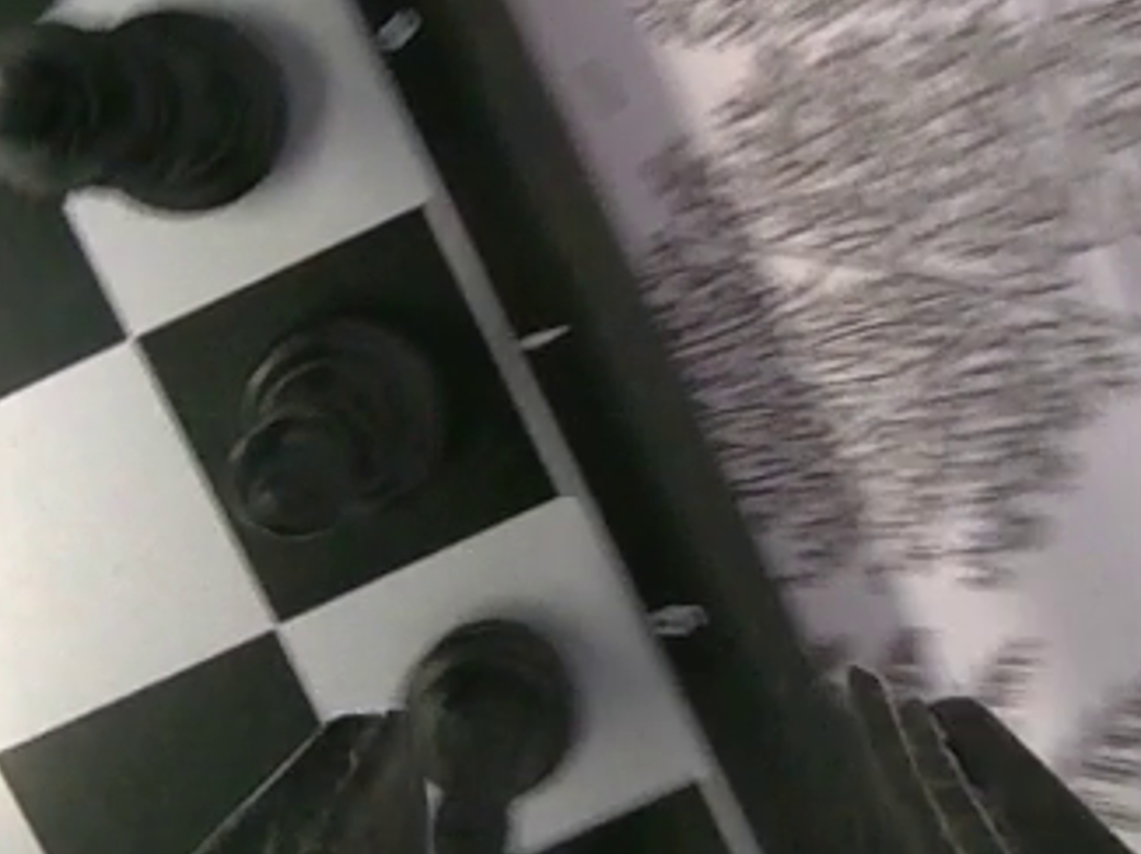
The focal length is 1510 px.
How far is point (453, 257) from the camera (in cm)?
14.5
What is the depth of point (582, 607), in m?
0.149
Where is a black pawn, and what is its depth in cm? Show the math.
Position in the image: (134, 106)
Endpoints: (124, 22), (124, 194)
Size in pixels = 194 - 22 = 172 px
Real size ≈ 1.3 cm
Depth = focal length * real size / size in pixels = 1510 * 1.3 / 172 = 11.4 cm
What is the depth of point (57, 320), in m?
0.145
